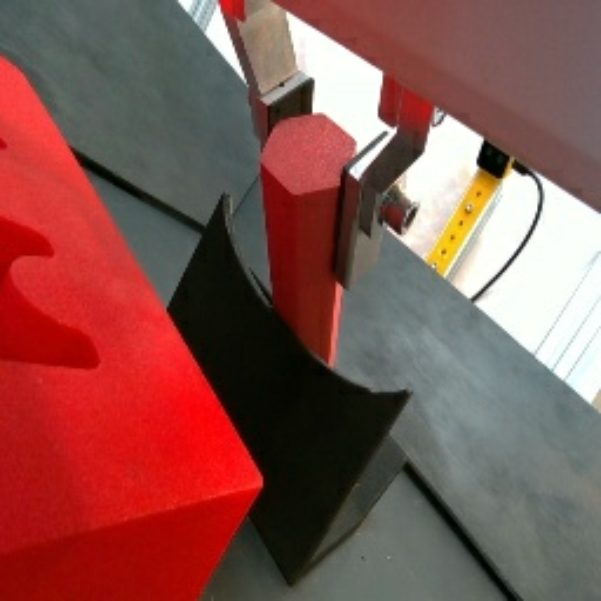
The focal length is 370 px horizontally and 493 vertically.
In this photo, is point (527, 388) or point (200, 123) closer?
point (527, 388)

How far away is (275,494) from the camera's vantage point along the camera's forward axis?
0.153 meters

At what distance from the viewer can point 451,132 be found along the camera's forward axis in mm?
583

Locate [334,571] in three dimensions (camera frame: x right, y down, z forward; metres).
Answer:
(0.019, 0.093, 0.168)

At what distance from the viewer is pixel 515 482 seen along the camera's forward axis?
335 millimetres

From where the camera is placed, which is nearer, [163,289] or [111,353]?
[111,353]

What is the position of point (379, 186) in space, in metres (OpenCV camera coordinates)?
(0.025, -0.025, 0.106)

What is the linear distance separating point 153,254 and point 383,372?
0.245 m

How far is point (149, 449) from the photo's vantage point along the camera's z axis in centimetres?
6.7

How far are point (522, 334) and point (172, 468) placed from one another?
0.557m

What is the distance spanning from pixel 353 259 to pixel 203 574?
82 millimetres

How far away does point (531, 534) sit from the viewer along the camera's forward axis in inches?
12.30

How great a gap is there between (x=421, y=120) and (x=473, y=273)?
1.706 feet

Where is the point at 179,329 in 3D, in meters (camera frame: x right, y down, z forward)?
(-0.060, 0.011, 0.194)

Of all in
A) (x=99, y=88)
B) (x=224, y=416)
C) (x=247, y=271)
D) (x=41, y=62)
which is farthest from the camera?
(x=99, y=88)

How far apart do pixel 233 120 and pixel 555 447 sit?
48.8cm

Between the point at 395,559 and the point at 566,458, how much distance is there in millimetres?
246

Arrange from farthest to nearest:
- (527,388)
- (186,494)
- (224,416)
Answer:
(527,388), (224,416), (186,494)

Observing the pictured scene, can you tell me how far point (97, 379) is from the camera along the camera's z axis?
0.070m

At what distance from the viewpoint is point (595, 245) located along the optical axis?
0.488m

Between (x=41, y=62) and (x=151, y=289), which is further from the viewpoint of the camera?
(x=41, y=62)

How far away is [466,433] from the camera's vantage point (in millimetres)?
359

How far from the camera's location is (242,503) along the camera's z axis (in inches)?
3.19
